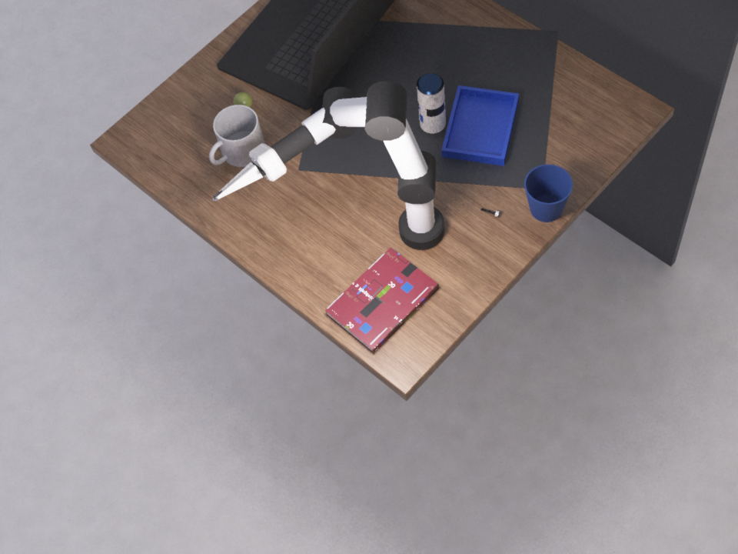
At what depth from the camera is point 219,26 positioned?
3.699 m

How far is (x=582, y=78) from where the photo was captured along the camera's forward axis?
236.7cm

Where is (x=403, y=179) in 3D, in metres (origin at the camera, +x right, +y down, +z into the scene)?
(0.062, -0.172, 2.029)

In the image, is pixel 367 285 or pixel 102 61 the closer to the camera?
pixel 367 285

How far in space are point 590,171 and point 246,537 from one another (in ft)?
4.217

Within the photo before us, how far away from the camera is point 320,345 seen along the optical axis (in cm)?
310.5

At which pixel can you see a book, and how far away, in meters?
(382, 300), 2.134 meters

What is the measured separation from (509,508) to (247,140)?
1174mm

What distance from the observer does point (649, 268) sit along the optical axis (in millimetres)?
3129

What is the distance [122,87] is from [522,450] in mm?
1710

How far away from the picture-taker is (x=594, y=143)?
7.498 ft

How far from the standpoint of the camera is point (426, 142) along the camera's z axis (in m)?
2.322

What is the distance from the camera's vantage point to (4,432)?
3.063 meters

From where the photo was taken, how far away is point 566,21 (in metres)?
2.674

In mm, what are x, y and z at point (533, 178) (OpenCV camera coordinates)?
(312, -187, 2183)

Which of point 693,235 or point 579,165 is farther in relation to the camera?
point 693,235

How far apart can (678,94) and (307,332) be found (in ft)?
3.830

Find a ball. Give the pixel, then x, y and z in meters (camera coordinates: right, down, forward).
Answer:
(243, 99), at (-0.260, -0.366, 2.372)

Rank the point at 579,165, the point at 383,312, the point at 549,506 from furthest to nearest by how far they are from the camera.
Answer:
the point at 549,506
the point at 579,165
the point at 383,312
